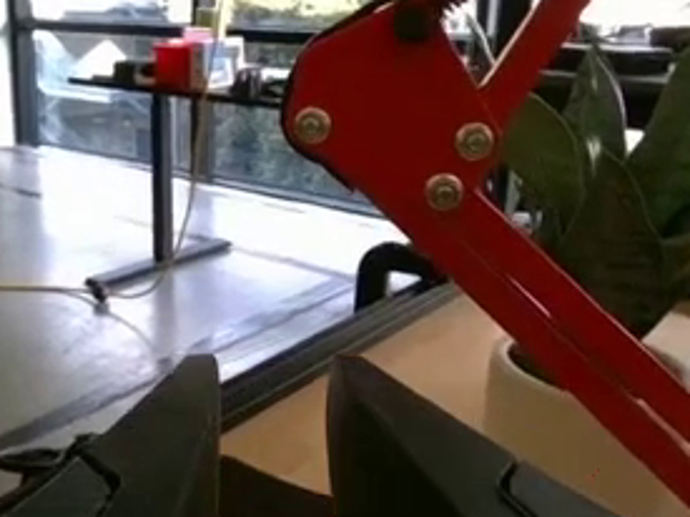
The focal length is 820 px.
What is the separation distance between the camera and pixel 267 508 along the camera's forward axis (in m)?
0.335

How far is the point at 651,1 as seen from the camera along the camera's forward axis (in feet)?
3.898

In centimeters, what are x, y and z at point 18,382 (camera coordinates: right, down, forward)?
(-90.5, 34.7, 214.3)

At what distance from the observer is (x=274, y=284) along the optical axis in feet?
9.801

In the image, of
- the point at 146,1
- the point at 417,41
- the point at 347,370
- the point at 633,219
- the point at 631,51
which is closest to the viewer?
the point at 347,370

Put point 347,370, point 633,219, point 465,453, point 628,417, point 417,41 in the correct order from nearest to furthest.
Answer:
point 465,453 < point 347,370 < point 417,41 < point 628,417 < point 633,219

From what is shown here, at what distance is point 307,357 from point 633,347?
344 millimetres

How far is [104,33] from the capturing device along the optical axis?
425.1cm

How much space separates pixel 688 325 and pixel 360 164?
1.806 feet

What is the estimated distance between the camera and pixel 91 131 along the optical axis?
4463 millimetres

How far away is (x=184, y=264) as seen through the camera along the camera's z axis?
10.260ft

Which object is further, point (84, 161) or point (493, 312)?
point (84, 161)

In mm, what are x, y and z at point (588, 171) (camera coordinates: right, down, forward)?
(104, -38, 379)

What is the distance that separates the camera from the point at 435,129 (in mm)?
217

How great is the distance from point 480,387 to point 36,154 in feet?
15.179

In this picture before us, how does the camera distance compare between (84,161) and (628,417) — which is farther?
(84,161)

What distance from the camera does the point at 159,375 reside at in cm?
225.2

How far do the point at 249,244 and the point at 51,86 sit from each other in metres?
1.949

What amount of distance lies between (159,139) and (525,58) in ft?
9.762

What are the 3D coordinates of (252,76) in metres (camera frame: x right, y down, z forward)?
(-0.286, -0.548, 2.434)

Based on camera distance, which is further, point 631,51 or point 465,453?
point 631,51

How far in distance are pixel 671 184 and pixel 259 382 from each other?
0.862ft

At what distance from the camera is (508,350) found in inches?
17.21
